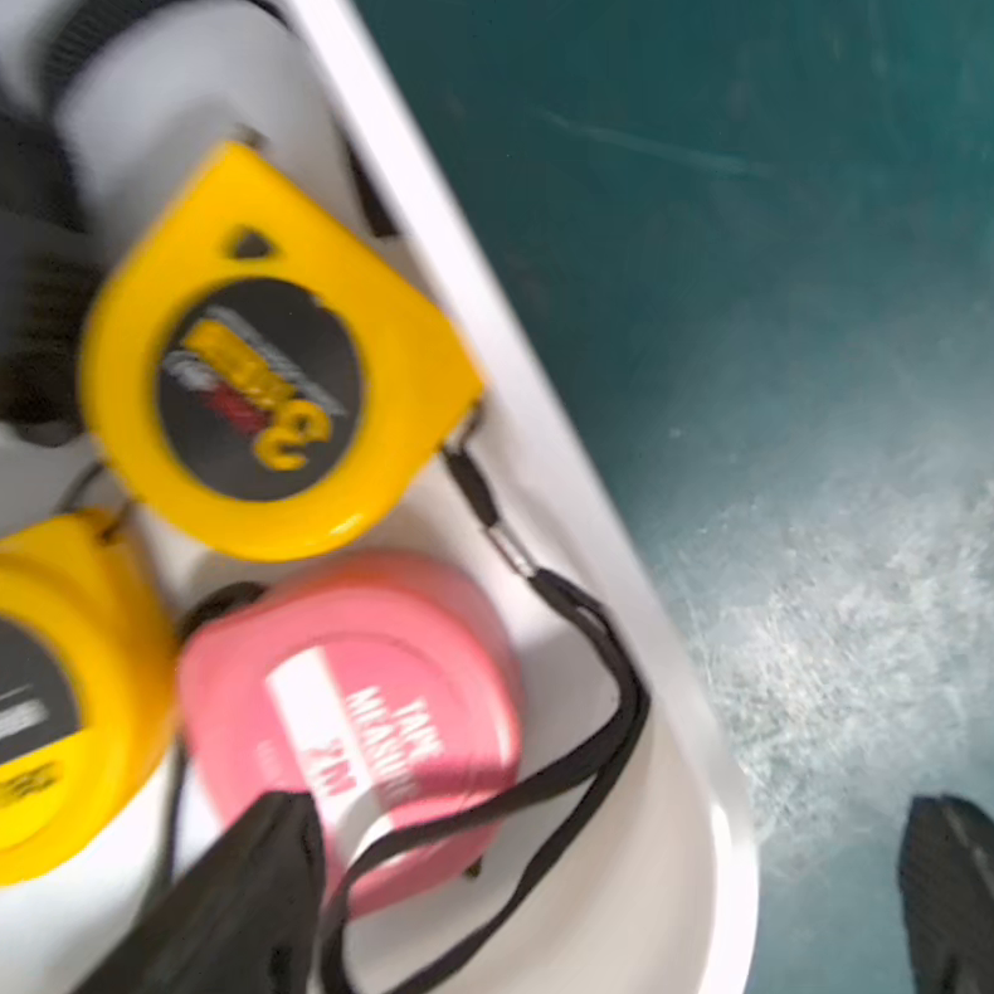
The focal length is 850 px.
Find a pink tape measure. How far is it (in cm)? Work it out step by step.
Position in the image: (355, 683)
Edge pixels: (290, 582), (412, 823)
Span in the image = √((412 - 290)² + (823 - 582)²) = 270 px
True span ≈ 4.7 cm
Depth = focal length × true span / span in the image = 850 × 4.7 / 270 = 14.8 cm
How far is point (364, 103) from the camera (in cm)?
9.2
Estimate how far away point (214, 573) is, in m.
0.168
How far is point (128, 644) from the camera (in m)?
0.149
